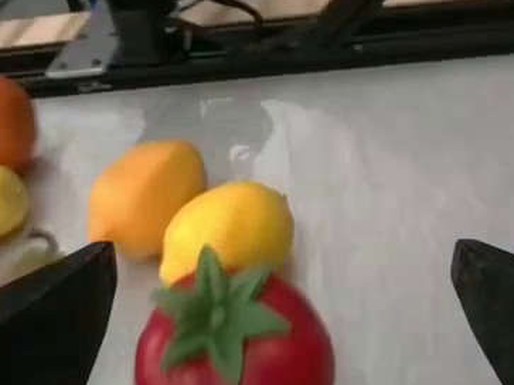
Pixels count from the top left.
Scanning the photo from top to bottom, which of the yellow lemon or the red tomato near column 235, row 351 would you reach first?

the yellow lemon

Pushing a blind up over this picture from the bottom, which disappears first: the red tomato near column 235, row 351 or the yellow lemon?

the red tomato

